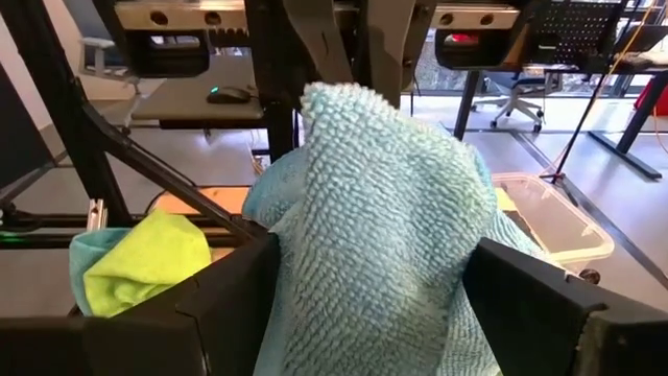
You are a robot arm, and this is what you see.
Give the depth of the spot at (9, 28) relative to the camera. about 39.1 centimeters
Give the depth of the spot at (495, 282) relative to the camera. about 8.4 centimeters
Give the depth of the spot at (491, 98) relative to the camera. about 337.9 centimeters
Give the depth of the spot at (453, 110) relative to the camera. about 327.1 centimeters
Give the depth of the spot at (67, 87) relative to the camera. about 43.5 centimeters
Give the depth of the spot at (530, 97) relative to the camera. about 323.9 centimeters
